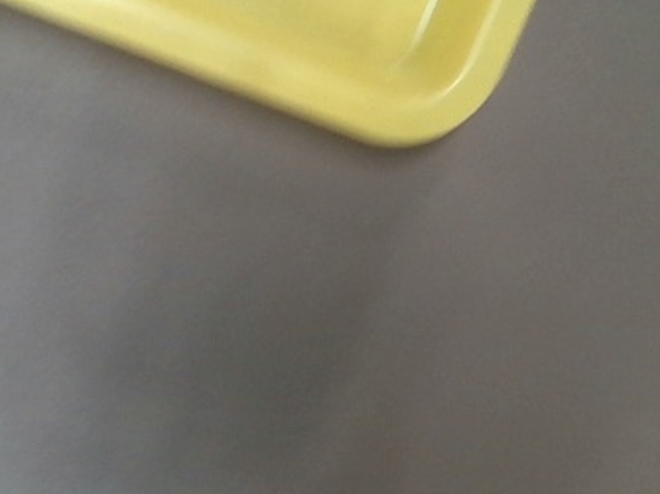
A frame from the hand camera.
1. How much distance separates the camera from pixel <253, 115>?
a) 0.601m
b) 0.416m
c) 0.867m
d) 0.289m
d) 0.289m
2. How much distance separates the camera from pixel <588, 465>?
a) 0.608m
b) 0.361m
b) 0.361m
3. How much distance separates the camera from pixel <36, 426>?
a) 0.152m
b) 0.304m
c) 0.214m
b) 0.304m
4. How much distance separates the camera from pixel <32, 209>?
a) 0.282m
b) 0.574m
a) 0.282m
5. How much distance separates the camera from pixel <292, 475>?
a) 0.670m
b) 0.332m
b) 0.332m
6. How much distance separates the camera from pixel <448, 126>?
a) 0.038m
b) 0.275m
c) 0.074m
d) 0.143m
b) 0.275m
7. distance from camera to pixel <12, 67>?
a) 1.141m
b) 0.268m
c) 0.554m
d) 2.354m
b) 0.268m
